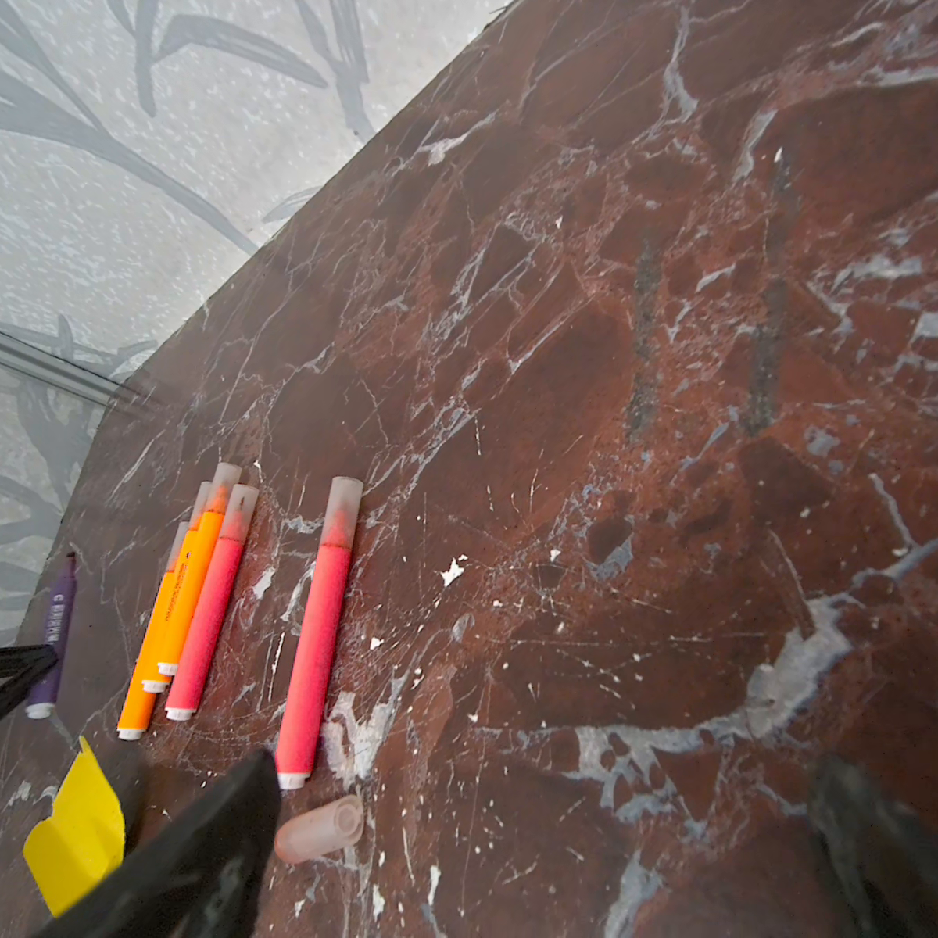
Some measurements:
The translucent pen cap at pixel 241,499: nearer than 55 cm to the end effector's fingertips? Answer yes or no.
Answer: Yes.
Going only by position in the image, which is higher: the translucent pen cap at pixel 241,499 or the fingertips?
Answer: The translucent pen cap at pixel 241,499.
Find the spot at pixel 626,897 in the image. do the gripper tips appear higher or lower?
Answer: Higher.
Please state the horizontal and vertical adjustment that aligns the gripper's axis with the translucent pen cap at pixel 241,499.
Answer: Left: 18.8 cm, then down: 8.1 cm.
